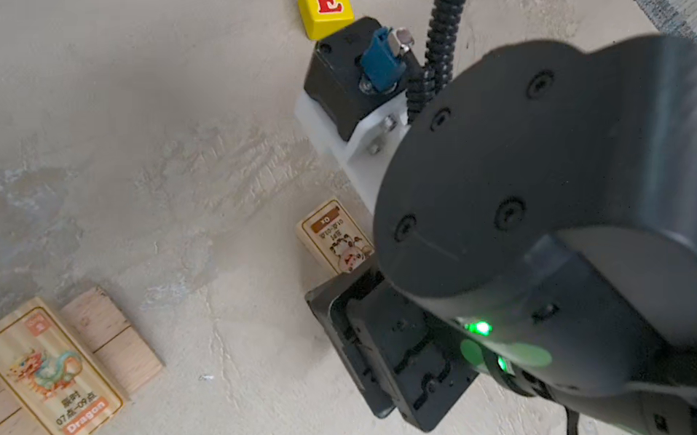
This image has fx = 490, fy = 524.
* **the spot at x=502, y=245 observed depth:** 8.3 centimetres.
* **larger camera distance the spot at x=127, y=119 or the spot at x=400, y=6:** The spot at x=400, y=6.
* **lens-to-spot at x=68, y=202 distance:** 28.5 centimetres.
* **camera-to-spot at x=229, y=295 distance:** 28.6 centimetres.
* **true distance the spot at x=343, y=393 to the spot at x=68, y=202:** 17.3 centimetres.
